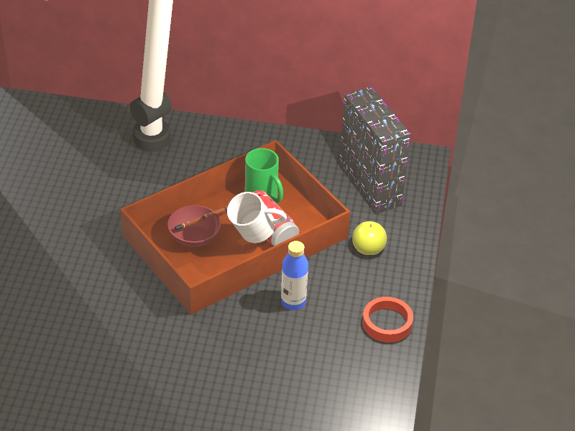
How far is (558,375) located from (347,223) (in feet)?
2.921

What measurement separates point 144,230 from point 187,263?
4.99 inches

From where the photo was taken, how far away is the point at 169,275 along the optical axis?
2.809 meters

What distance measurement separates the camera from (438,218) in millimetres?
3008

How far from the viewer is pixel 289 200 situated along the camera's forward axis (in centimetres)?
302.9

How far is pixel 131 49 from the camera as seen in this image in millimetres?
3369

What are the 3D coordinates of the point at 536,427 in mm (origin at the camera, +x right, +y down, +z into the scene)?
(587, 499, 3412)

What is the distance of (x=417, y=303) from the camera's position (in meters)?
2.836

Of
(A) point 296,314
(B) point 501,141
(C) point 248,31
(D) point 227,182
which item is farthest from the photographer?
(B) point 501,141

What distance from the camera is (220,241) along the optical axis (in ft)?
9.634

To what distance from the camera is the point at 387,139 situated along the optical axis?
2875 millimetres

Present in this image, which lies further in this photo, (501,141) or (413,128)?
(501,141)

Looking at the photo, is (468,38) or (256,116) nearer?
(468,38)

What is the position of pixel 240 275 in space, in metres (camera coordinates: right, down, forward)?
(-0.092, 0.117, 2.814)

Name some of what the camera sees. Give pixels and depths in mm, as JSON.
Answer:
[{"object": "box", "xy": [374, 149], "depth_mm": 2919}, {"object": "pencil", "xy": [200, 218], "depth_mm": 2918}]

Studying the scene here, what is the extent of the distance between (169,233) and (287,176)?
0.963 ft

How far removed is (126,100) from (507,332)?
43.56 inches

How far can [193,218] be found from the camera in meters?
2.960
